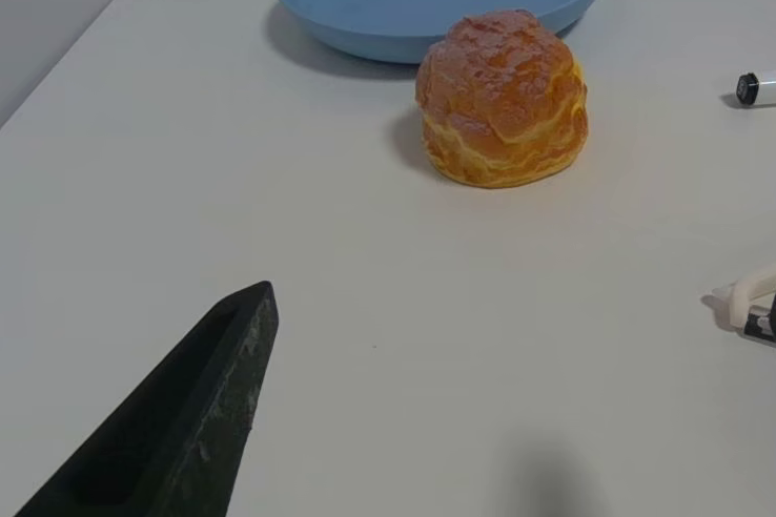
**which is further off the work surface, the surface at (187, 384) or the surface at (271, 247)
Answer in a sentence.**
The one that's higher is the surface at (187, 384).

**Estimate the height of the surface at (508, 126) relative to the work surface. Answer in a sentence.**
The surface at (508, 126) is 3.2 centimeters above the work surface.

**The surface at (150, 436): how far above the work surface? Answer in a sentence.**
The surface at (150, 436) is 10.4 centimeters above the work surface.

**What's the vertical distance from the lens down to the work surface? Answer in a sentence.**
The lens's height over the work surface is 17.2 centimeters.

